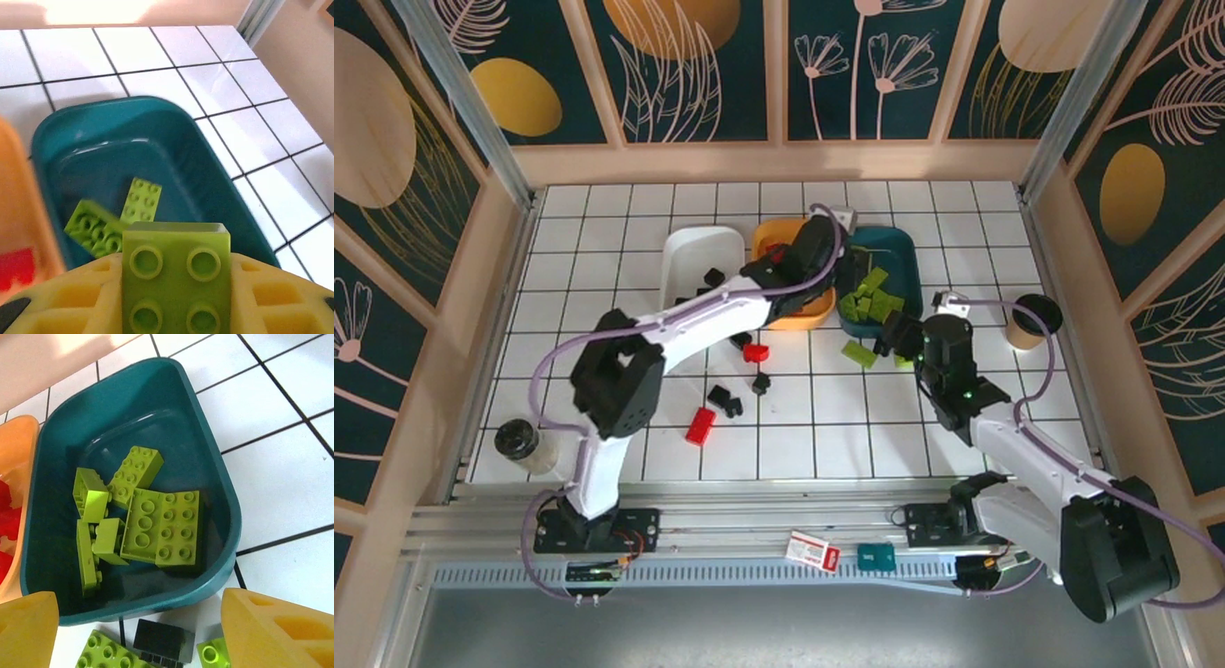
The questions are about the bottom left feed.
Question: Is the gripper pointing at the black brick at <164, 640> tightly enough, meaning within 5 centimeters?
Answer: No

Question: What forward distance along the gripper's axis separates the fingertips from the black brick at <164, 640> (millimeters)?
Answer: 49 millimeters

